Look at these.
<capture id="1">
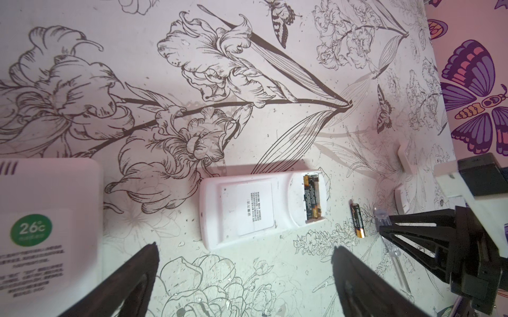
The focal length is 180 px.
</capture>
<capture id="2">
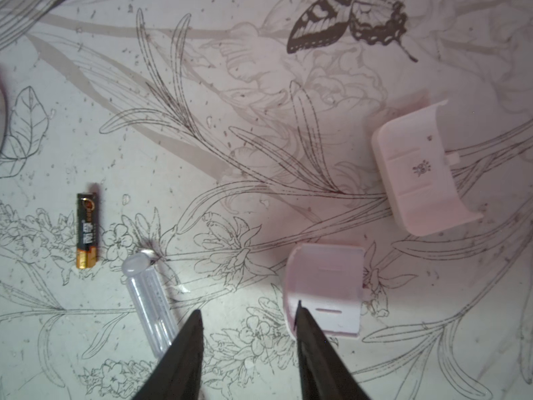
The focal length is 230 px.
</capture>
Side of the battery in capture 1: right.
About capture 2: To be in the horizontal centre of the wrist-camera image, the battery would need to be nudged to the right.
